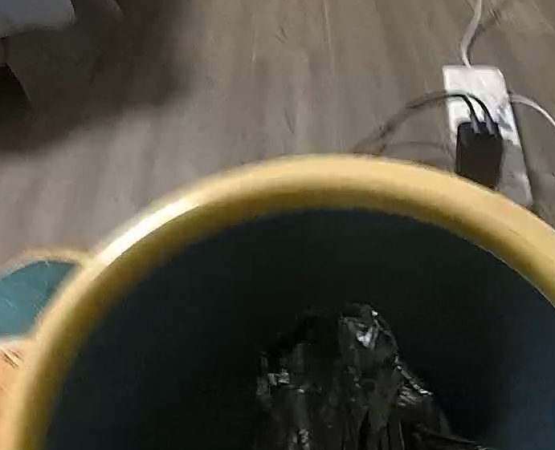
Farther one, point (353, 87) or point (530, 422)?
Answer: Point (353, 87).
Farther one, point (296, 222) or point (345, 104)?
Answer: Point (345, 104).
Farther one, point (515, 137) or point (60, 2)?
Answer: Point (60, 2).
